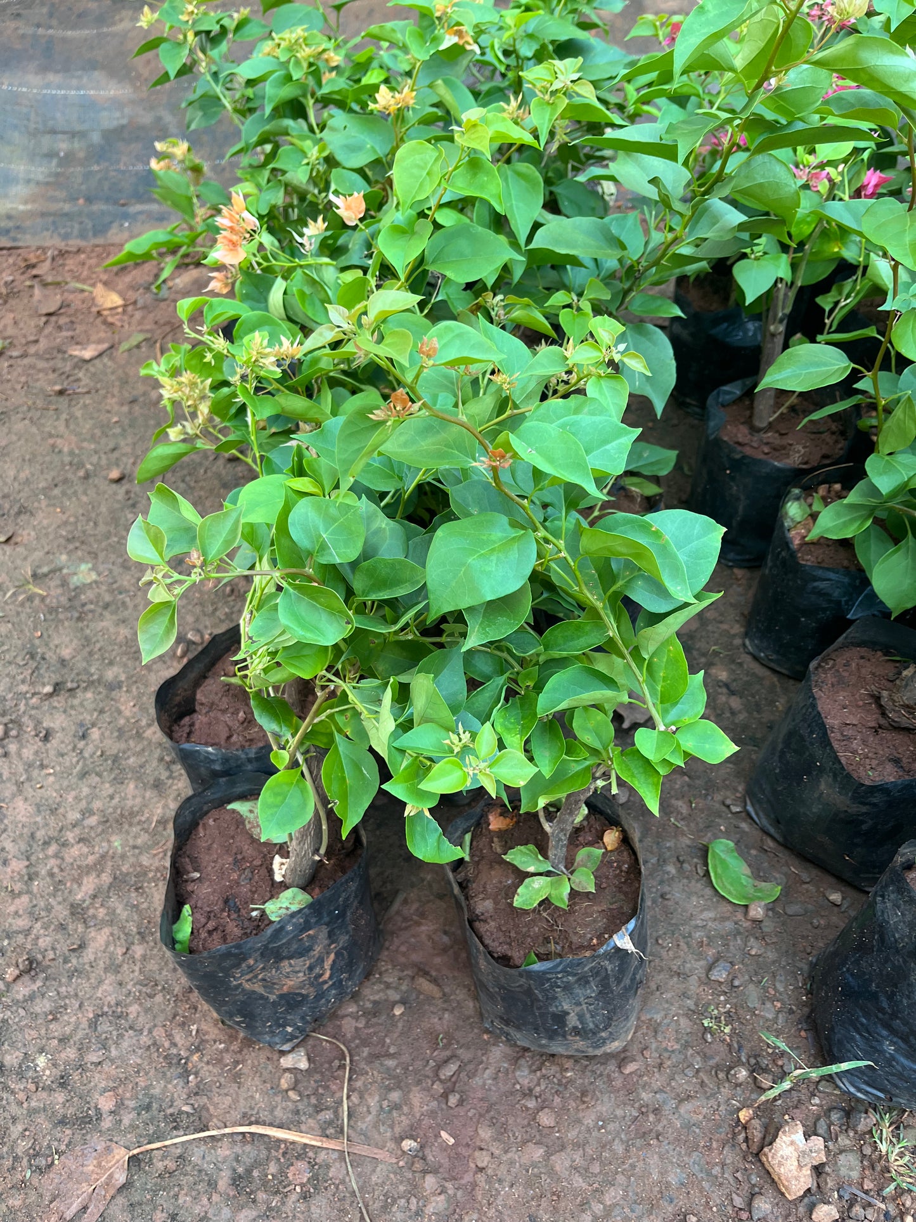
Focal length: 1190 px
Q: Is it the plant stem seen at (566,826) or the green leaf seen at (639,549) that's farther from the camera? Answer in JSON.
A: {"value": "plant stem"}
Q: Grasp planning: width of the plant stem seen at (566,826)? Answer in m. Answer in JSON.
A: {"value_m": 0.015}
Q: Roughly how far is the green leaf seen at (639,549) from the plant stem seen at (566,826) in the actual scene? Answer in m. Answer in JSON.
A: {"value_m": 0.294}
